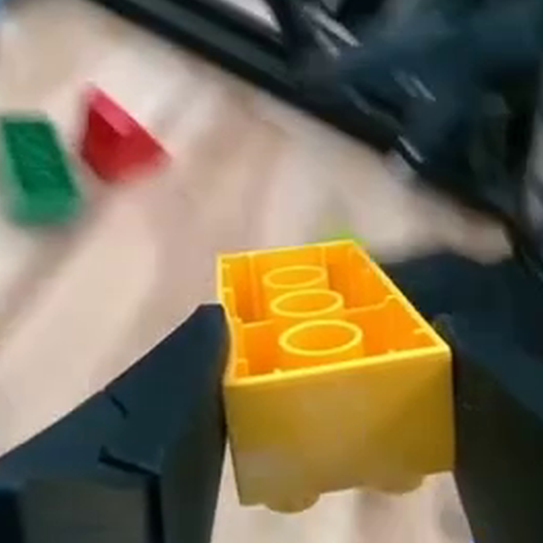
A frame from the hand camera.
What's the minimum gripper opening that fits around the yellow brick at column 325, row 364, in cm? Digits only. 3.1
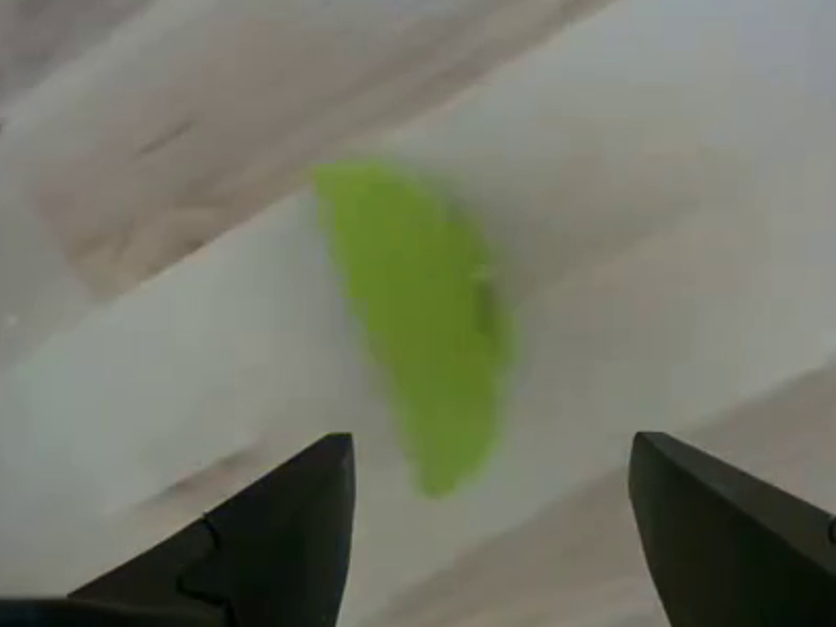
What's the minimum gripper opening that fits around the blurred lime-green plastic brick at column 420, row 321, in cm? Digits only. 2.9
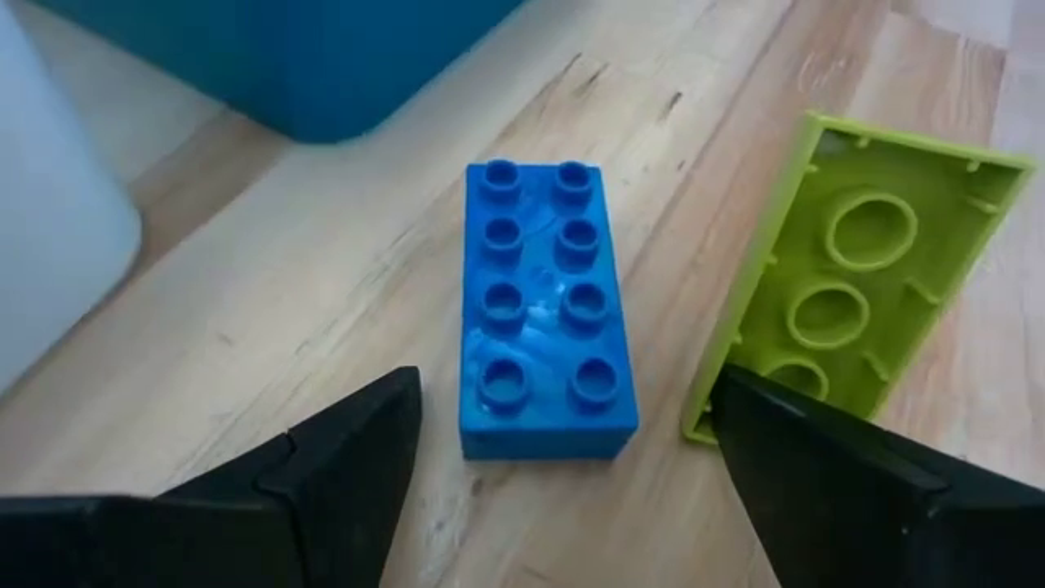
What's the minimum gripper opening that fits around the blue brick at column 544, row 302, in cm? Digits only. 3.2
